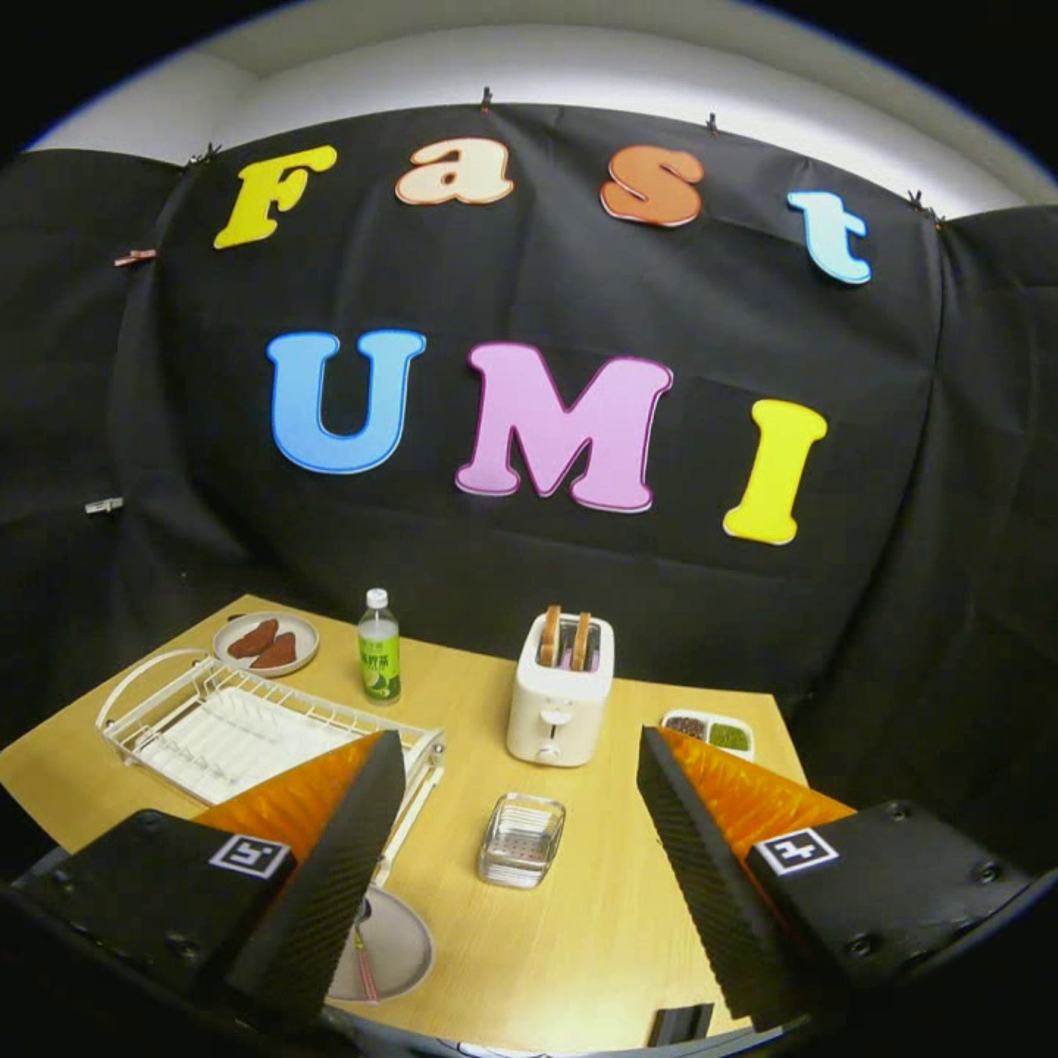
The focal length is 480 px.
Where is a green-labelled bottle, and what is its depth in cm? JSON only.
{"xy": [376, 622], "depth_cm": 65.4}
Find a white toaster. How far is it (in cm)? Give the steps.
Pixel: (559, 700)
Endpoints: (515, 683), (607, 696)
Span in pixels = √((607 - 515)² + (696 - 683)²) = 93 px
Physical span ≈ 11.2 cm
Depth = focal length × physical span / span in pixels = 480 × 11.2 / 93 = 57.8 cm
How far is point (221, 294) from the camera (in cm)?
76.2
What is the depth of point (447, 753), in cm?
60.3
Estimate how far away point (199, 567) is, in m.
0.999
